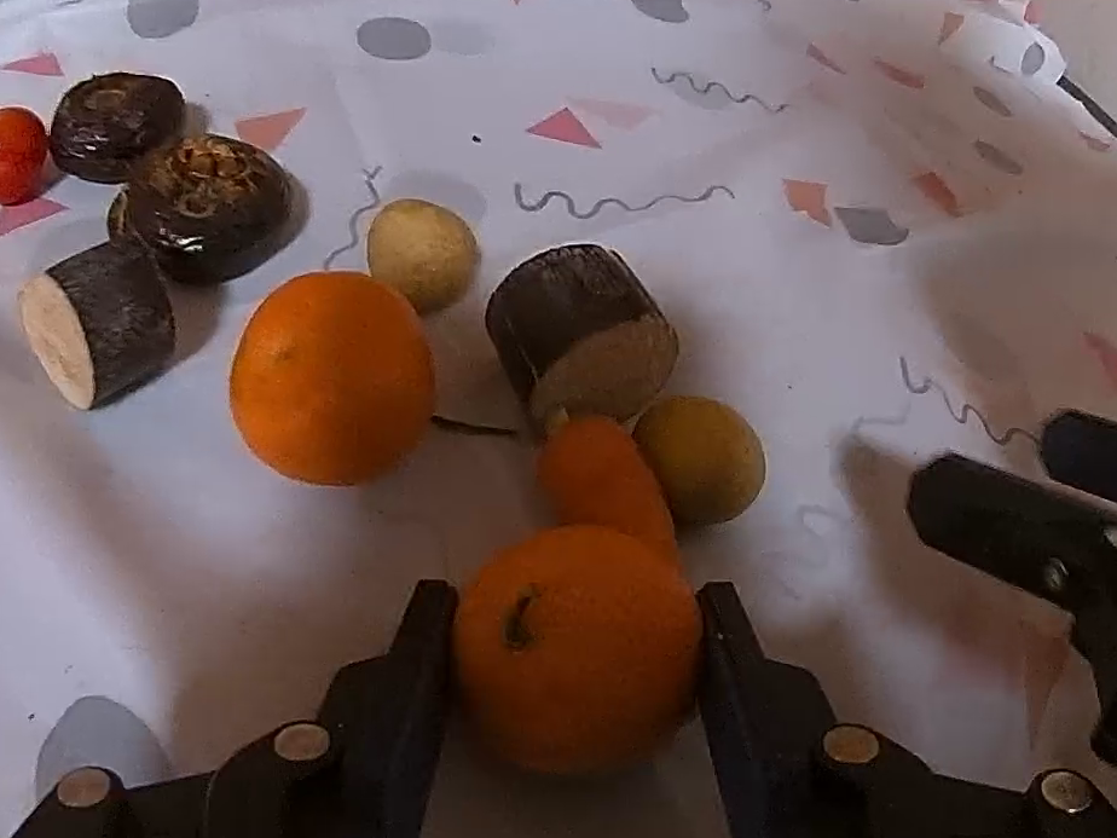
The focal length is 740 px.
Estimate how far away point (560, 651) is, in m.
0.097
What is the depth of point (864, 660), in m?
0.137
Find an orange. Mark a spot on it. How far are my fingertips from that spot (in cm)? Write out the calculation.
Where the fingertips would meet: at (569, 596), depth ≈ 13.1 cm
Orange: at (333, 382), depth ≈ 12.4 cm
Ahead = object depth − fingertip depth = 12.4 − 13.1 = -0.7 cm
Right of the fingertips ≈ -4.1 cm
Down from the fingertips ≈ -3.8 cm
Distance = √(ahead² + right² + down²) = √((-0.7)² + (-4.1)² + (-3.8)²) = 5.6 cm
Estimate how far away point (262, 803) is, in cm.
6.4
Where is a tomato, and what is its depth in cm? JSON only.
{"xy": [10, 142], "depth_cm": 15.8}
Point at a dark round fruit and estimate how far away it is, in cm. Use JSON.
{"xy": [110, 120], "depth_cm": 17.2}
